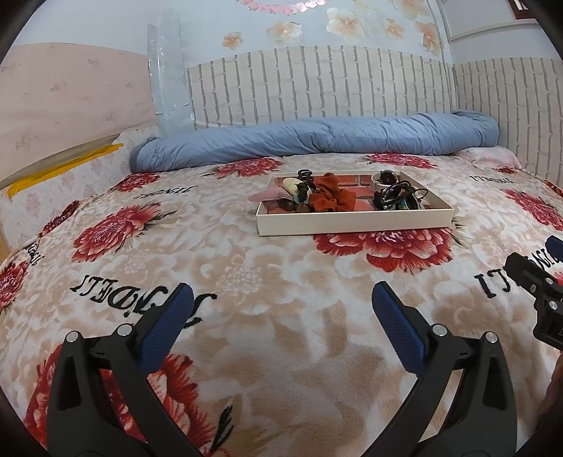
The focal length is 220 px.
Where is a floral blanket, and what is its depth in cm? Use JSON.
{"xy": [284, 362], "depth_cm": 14.8}
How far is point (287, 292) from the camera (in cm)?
22.2
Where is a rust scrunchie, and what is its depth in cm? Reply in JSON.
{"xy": [329, 197], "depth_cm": 36.0}
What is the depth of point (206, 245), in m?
0.316
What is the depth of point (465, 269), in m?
0.204
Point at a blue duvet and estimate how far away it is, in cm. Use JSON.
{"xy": [435, 134], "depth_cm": 74.7}
